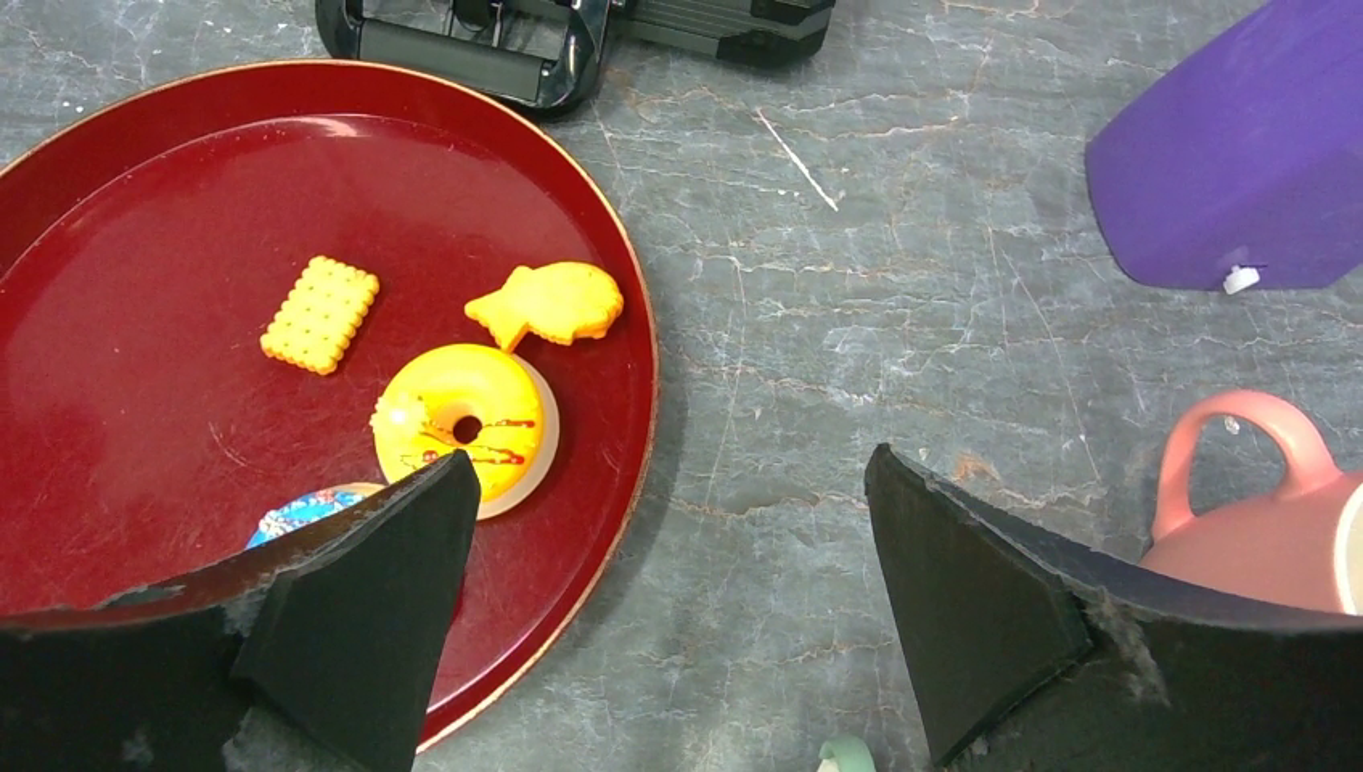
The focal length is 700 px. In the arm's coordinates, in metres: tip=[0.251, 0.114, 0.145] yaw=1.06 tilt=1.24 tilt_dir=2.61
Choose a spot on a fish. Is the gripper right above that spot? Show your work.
Fish: at (555, 301)
Where the gripper would land: (657, 547)
Error right in the image ≈ -0.043 m
Error up in the image ≈ 0.095 m
Image right, in the arm's axes = (cos(yaw), sin(yaw)) = (cos(1.06), sin(1.06)) = (0.489, 0.872)
Image up, in the arm's axes = (-sin(yaw), cos(yaw)) = (-0.872, 0.489)
Move = error right × image right + error up × image up = -0.043 × (0.489, 0.872) + 0.095 × (-0.872, 0.489) = (-0.104, 0.009) m
Target = tip + move = (0.251, 0.114) + (-0.104, 0.009) = (0.147, 0.123) m
Distance to move = √((-0.104)² + 0.009²) = 0.104 m
Lined up (within 0.02 m)? 0.104 ≥ 0.02, so no
